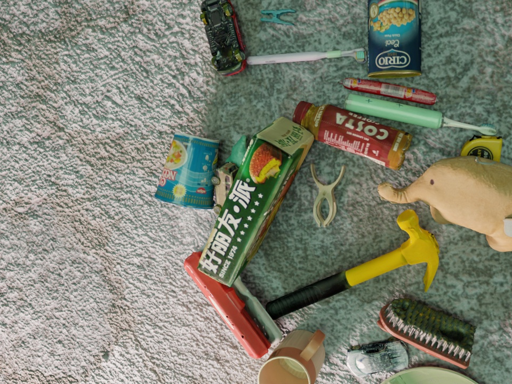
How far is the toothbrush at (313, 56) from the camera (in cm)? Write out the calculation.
Edges: (246, 58), (366, 55)
Actual size parallel to the image plane ≈ 18.2 cm
Size in pixels = √((366 − 246)² + (58 − 55)²) = 120 px
Focal length ≈ 490 px
Depth = focal length × actual size ÷ size in pixels = 490 × 18.2 ÷ 120 = 74.3 cm
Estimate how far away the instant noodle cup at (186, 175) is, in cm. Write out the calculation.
Edges: (197, 136), (183, 206)
Actual size parallel to the image plane ≈ 11.4 cm
Size in pixels = √((197 − 183)² + (206 − 136)²) = 71 px
Depth = focal length × actual size ÷ size in pixels = 490 × 11.4 ÷ 71 = 78.7 cm
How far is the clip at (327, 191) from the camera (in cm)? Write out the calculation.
Edges: (345, 165), (319, 226)
Actual size parallel to the image plane ≈ 10.2 cm
Size in pixels = √((345 − 319)² + (226 − 165)²) = 66 px
Depth = focal length × actual size ÷ size in pixels = 490 × 10.2 ÷ 66 = 75.7 cm
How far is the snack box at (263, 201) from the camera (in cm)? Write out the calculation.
Edges: (292, 121), (211, 278)
Actual size parallel to the image plane ≈ 25.9 cm
Size in pixels = √((292 − 211)² + (278 − 121)²) = 177 px
Depth = focal length × actual size ÷ size in pixels = 490 × 25.9 ÷ 177 = 71.7 cm
